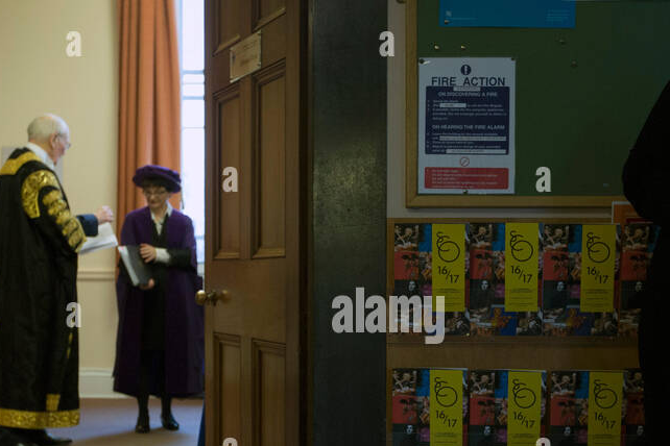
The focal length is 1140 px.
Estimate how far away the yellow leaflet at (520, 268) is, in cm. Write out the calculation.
Edge pixels: (522, 222), (522, 311)
True span: about 20.0 cm
Span in pixels = 311 - 222 = 89 px
Distance from the camera = focal length * true span / span in pixels = 1140 * 20.0 / 89 = 256.2 cm
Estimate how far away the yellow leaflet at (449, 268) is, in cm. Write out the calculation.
Edge pixels: (448, 223), (448, 311)
True span: about 19.8 cm
Span in pixels = 311 - 223 = 88 px
Distance from the camera = focal length * true span / span in pixels = 1140 * 19.8 / 88 = 256.5 cm
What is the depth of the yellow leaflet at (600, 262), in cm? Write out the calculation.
Edge pixels: (599, 224), (597, 312)
True span: about 19.7 cm
Span in pixels = sqrt((599 - 597)^2 + (312 - 224)^2) = 88 px
Distance from the camera = focal length * true span / span in pixels = 1140 * 19.7 / 88 = 255.2 cm
